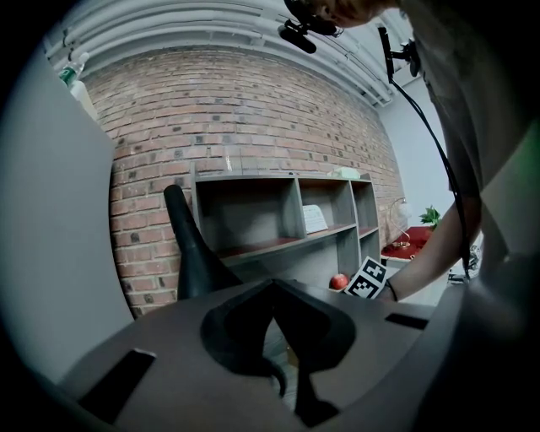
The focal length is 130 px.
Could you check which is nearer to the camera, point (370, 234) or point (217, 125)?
Between point (370, 234) and point (217, 125), the one closer to the camera is point (217, 125).
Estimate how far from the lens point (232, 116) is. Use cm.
The distance from the camera to point (232, 116) is 49.4 cm.
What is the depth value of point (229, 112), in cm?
Seen from the camera, point (229, 112) lies at a depth of 49.1 cm.
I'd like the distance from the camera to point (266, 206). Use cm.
The depth of point (266, 206) is 51.1 cm.
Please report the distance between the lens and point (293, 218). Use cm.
In camera coordinates, point (293, 218) has a depth of 45.8 cm.
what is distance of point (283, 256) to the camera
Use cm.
The range from the camera to point (283, 256) is 52.5 cm.
